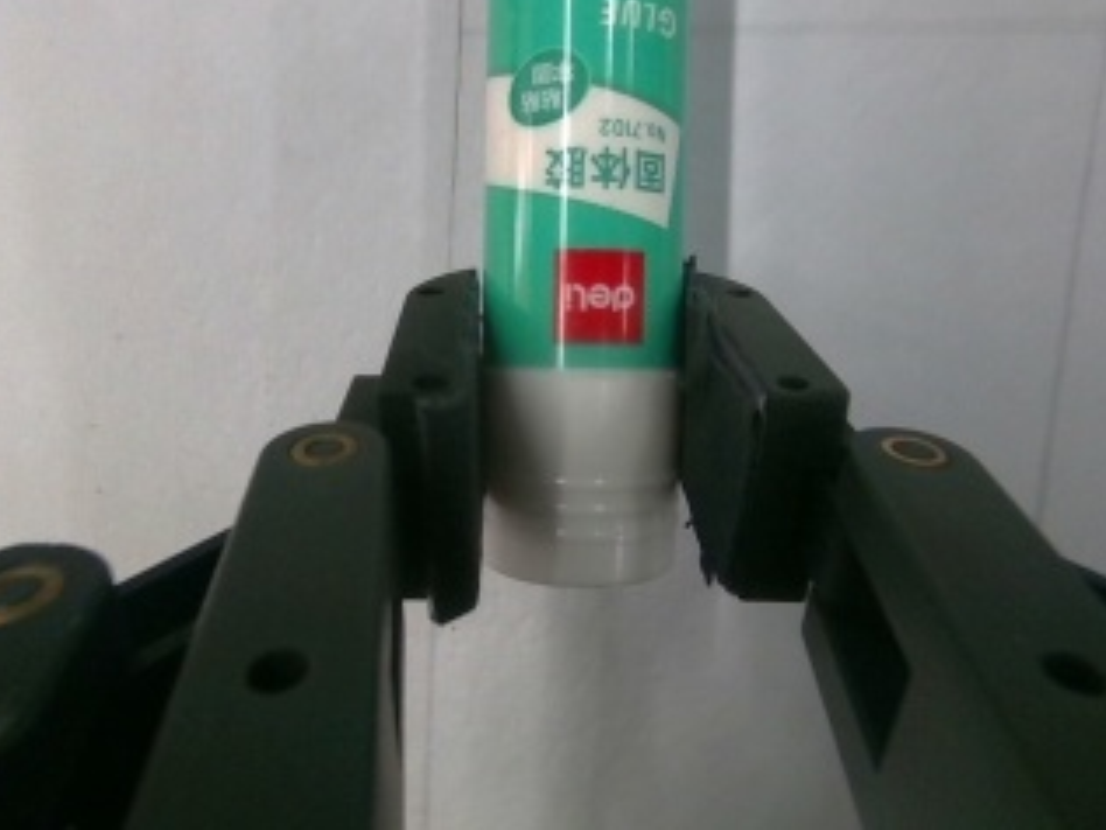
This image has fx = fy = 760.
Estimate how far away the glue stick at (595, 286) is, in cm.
9.7
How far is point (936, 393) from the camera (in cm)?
11.2
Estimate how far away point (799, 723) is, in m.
0.123
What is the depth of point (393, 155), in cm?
12.5
